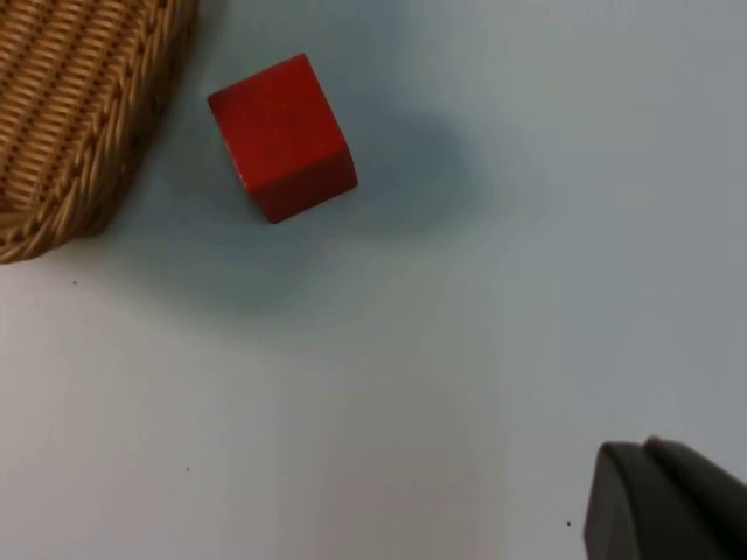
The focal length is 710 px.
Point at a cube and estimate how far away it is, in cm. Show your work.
Location: (279, 134)
Opposite edges: (253, 74), (314, 206)
Span in pixels = sqrt((314 - 253)^2 + (206 - 74)^2) = 145 px
Real span ≈ 6.6 cm
Distance = focal length * real span / span in pixels = 710 * 6.6 / 145 = 32.3 cm
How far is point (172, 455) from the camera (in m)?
0.336
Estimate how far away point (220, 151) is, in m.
0.363
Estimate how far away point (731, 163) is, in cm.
33.5
